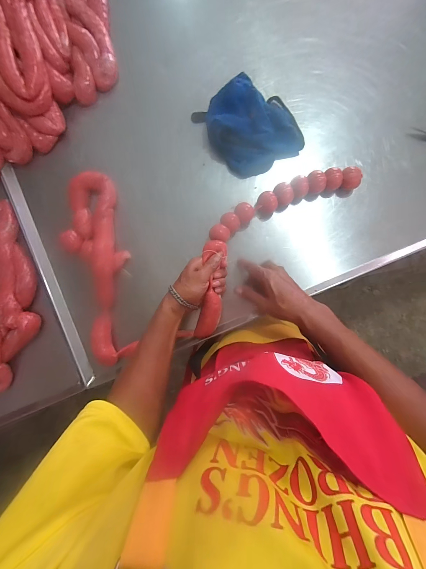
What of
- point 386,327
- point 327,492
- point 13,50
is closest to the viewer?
point 327,492

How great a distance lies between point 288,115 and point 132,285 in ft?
1.47

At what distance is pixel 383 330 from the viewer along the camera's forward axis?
47.95 inches

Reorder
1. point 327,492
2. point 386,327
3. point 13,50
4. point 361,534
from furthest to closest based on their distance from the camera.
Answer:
point 386,327 → point 13,50 → point 327,492 → point 361,534

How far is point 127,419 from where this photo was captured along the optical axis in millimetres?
324

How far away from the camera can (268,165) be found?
0.48 meters

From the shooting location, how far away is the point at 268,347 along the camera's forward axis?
421mm

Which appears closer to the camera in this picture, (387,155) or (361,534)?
(361,534)

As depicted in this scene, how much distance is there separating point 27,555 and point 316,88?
746 mm

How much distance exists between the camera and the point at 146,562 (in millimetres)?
142

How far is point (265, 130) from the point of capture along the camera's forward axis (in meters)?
0.45

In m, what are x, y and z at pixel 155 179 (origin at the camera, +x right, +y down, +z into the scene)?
(-0.117, -0.215, 0.500)

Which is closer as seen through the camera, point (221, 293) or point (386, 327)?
point (221, 293)

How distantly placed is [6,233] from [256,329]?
54.2 centimetres

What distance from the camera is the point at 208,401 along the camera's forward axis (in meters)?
0.27

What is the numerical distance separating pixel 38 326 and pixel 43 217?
0.23 m

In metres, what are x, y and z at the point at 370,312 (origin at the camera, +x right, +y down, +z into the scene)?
(0.795, 0.142, 1.227)

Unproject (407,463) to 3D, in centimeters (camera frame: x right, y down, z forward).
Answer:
(15.3, 14.1, 19.2)

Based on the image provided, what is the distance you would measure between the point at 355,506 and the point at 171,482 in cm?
12.6

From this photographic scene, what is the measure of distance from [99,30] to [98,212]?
13.93 inches

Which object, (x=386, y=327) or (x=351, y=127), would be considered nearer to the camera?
(x=351, y=127)

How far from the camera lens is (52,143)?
500 millimetres

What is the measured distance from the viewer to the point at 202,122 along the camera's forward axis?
499mm
